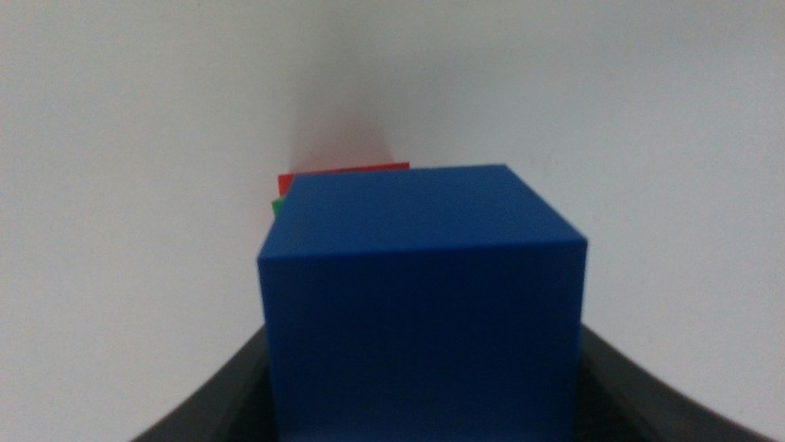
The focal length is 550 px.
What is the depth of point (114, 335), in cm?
26.5
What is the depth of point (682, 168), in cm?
27.0
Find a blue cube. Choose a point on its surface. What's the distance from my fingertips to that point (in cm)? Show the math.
Where the fingertips would meet: at (415, 357), depth ≈ 11.9 cm
Blue cube: at (423, 295), depth ≈ 10.1 cm
Ahead = object depth - fingertip depth = 10.1 - 11.9 = -1.8 cm
Right of the fingertips ≈ 0.1 cm
Down from the fingertips ≈ -1.6 cm
Total distance = √(ahead² + right² + down²) = √((-1.8)² + 0.1² + (-1.6)²) = 2.4 cm
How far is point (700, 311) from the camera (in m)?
0.279
